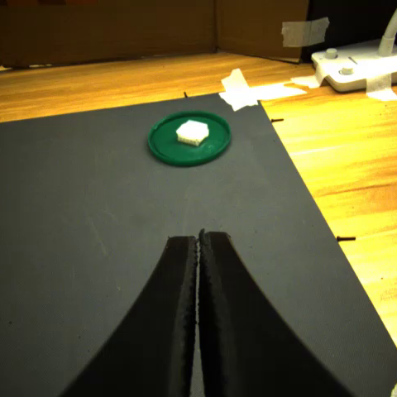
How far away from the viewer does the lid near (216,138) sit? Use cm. About 42.1 cm.
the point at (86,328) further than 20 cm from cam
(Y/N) Y
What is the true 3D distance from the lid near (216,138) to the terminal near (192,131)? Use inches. Around 0.8 in, point to point.
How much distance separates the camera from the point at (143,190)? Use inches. It's about 15.4 in away.
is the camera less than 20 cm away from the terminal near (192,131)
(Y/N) N
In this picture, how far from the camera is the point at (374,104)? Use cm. It's 44.4 cm away.
